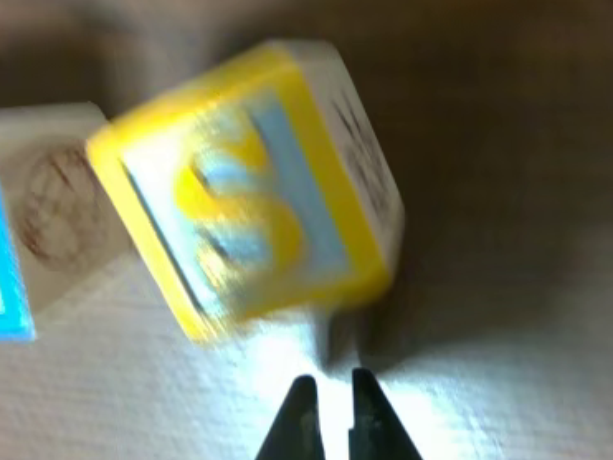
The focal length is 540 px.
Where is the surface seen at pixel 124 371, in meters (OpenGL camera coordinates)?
(-0.039, -0.030, -0.117)

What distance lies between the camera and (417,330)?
9.8 cm

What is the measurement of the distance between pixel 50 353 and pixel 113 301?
2.2cm

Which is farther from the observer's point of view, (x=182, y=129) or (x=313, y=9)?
(x=313, y=9)

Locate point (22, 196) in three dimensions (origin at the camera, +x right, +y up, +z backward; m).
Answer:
(-0.040, 0.005, -0.077)

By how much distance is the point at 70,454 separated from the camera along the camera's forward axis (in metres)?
0.128

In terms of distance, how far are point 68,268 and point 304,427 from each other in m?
0.045

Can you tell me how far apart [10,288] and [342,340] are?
0.057 m

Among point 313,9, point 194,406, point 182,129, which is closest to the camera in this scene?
point 182,129

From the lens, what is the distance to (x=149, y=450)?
0.401 ft

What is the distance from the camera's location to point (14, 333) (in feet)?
0.263

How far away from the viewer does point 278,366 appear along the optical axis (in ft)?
0.352

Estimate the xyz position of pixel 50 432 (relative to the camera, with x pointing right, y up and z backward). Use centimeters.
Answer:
(-6.0, -4.8, -12.8)

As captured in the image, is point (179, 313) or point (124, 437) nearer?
point (179, 313)

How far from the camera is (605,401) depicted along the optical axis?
94 mm

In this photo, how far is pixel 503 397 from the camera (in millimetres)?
98

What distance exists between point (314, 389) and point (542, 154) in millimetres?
52

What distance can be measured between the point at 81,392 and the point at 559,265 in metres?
0.103

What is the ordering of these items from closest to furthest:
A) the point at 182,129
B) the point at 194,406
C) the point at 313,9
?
the point at 182,129 → the point at 313,9 → the point at 194,406

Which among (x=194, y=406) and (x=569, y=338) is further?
(x=194, y=406)

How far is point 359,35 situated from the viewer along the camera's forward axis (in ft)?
0.279

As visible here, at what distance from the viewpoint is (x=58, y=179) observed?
84mm

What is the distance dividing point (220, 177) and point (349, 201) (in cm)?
1.6
